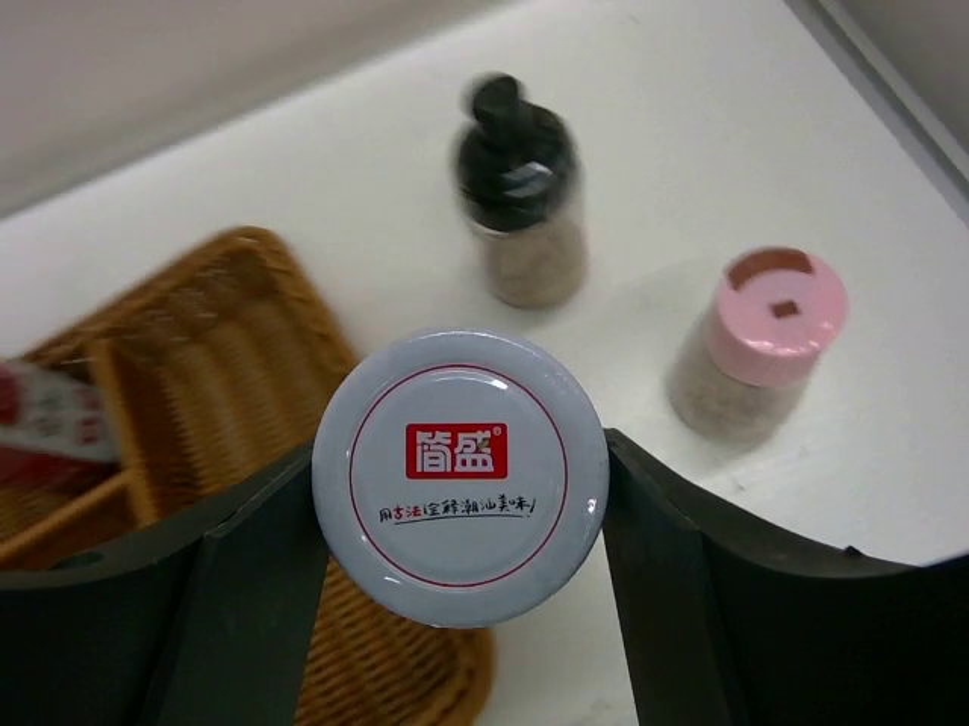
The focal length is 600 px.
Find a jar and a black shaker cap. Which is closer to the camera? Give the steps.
Jar: pixel (748, 359), depth ≈ 23.0 cm
Black shaker cap: pixel (517, 155), depth ≈ 26.1 cm
Compare the depths: 23.0 < 26.1
Closer to the camera: jar
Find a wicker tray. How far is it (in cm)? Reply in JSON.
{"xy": [220, 362], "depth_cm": 37.9}
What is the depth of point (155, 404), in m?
0.35
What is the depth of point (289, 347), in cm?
37.3
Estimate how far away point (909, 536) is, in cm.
28.2
